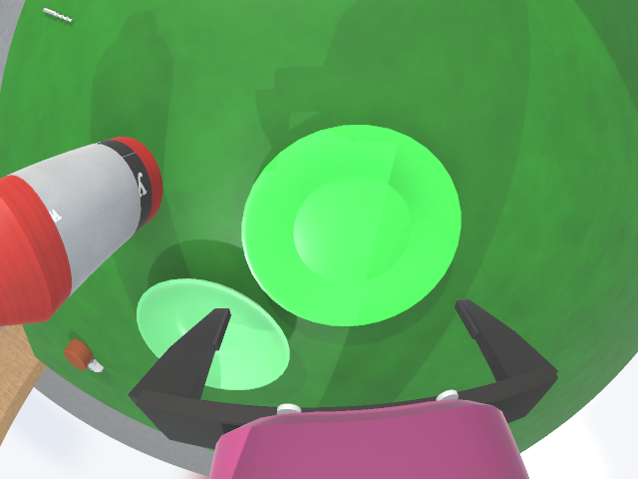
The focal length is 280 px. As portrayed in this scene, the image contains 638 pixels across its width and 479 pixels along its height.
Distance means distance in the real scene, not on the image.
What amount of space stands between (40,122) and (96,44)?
89mm

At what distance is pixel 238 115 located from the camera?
14.6cm

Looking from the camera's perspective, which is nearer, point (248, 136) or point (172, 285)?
point (248, 136)

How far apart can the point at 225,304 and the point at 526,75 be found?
0.285m

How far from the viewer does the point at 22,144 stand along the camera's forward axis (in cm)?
13.5

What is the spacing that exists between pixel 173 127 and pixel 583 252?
0.387 meters

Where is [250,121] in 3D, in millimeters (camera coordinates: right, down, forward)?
(-40, -69, 148)

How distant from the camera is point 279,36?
0.126m

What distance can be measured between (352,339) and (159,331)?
0.566ft

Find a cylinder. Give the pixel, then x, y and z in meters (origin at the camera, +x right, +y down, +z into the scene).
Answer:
(78, 354), at (-0.301, 0.144, 0.229)

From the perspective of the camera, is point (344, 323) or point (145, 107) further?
point (344, 323)

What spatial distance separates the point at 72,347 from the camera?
0.229 meters

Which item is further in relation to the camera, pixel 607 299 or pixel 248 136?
pixel 607 299

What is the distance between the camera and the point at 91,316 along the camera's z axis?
0.223 meters

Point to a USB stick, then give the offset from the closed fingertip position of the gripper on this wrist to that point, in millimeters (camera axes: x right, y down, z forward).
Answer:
[95,366], offset (-313, 144, 152)

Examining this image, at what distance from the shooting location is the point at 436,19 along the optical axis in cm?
11.8

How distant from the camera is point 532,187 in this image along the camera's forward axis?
0.167 m

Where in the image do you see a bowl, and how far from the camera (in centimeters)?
(242,343), 22.6 centimeters

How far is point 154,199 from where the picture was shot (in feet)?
0.509

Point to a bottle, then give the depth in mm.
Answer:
(70, 222), 82 mm

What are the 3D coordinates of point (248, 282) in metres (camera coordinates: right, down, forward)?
(-0.053, 0.032, 0.200)

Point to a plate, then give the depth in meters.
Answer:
(351, 226), 0.176 meters
